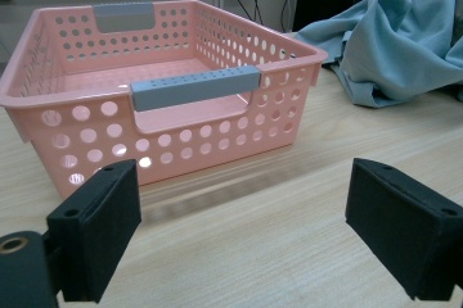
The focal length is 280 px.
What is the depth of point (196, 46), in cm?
43.1
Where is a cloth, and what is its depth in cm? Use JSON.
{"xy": [408, 48], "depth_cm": 27.2}
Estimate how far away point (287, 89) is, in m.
0.208
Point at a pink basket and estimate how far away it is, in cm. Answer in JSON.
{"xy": [112, 94], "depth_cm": 14.6}
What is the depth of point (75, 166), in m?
0.174
